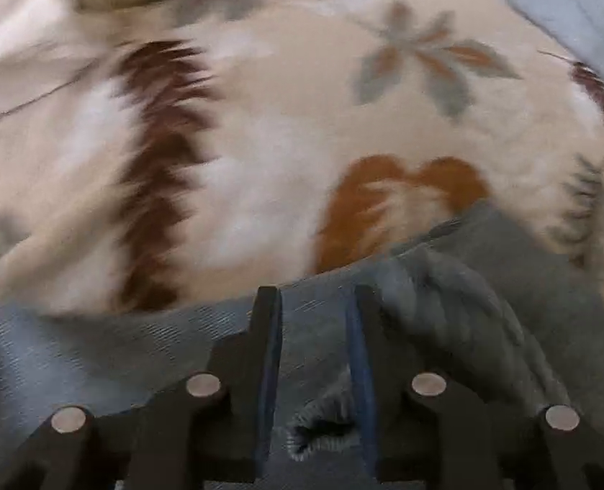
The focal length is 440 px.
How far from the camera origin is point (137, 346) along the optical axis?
0.488 feet

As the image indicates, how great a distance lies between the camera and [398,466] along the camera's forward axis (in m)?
0.071

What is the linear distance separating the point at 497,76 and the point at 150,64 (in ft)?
0.865

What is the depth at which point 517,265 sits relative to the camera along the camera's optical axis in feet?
0.629

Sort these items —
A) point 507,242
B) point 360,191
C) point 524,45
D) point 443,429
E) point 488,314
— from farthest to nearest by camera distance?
point 524,45 > point 360,191 > point 507,242 > point 488,314 > point 443,429

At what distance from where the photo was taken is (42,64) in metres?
0.184

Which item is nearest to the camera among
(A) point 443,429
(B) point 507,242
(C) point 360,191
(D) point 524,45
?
(A) point 443,429

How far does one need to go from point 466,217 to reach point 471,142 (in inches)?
3.09

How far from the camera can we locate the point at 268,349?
0.096 meters

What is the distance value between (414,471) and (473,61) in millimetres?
332

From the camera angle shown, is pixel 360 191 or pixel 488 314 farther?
pixel 360 191

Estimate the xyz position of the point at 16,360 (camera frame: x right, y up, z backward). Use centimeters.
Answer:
(-10.7, -4.8, -13.9)

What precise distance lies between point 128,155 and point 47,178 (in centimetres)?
4.5

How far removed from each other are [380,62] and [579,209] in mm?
175

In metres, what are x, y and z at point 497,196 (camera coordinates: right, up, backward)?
(0.117, 0.027, -0.246)

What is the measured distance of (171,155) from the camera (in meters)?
0.213

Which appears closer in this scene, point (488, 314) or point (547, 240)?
point (488, 314)

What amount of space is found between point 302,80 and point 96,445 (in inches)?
9.54

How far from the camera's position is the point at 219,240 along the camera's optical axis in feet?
0.649

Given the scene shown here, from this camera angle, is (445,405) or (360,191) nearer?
(445,405)

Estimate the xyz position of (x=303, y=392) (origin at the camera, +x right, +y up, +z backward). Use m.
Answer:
(0.000, -0.051, -0.147)

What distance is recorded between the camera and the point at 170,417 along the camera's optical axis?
0.072 metres

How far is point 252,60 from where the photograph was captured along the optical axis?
0.866 ft
